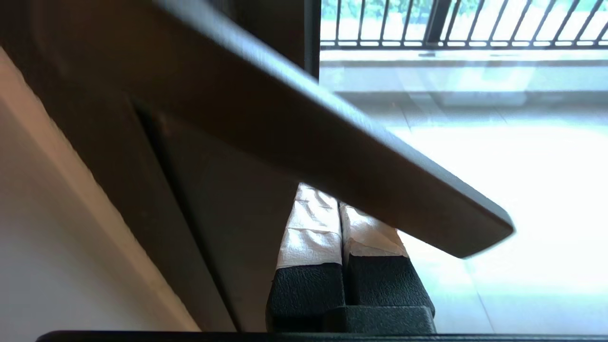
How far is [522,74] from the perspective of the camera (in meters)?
1.885

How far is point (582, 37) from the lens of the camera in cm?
179.6

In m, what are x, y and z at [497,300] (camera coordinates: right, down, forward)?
(0.707, 0.463, 1.124)

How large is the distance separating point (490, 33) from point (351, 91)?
2.913ft

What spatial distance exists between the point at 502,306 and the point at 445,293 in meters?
0.199

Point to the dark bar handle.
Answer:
(332, 143)

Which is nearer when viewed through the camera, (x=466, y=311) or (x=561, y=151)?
(x=466, y=311)

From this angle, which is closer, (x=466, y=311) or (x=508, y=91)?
(x=466, y=311)

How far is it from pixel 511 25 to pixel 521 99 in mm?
472

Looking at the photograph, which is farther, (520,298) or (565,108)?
(565,108)

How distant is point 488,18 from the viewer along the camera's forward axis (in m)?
1.782

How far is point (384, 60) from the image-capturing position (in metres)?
1.861

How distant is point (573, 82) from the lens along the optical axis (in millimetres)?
1925

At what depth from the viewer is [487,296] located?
1136 millimetres

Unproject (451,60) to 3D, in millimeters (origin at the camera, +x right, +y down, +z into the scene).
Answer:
(888, -690, 1855)

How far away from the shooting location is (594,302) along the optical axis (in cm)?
112.5

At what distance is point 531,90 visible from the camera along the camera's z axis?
6.497 feet

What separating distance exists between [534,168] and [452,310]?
99.7 cm
